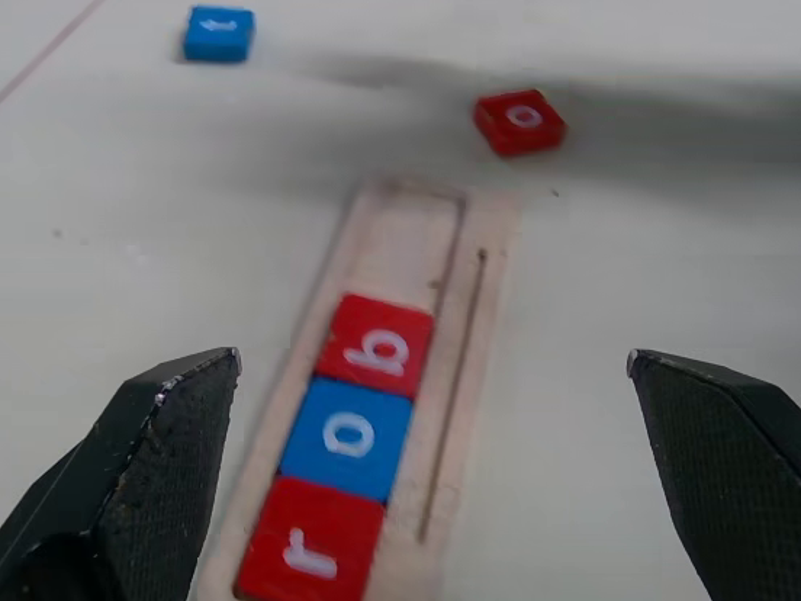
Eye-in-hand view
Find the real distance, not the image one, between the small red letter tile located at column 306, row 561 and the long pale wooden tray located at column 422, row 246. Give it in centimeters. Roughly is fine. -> 11
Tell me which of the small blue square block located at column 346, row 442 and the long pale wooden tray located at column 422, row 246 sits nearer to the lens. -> small blue square block
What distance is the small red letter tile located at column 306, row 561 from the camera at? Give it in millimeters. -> 143
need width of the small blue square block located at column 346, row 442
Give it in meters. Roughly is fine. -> 0.03
